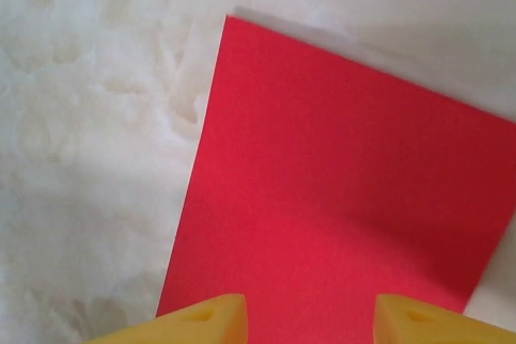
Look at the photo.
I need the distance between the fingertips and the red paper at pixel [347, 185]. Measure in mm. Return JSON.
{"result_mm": 37}
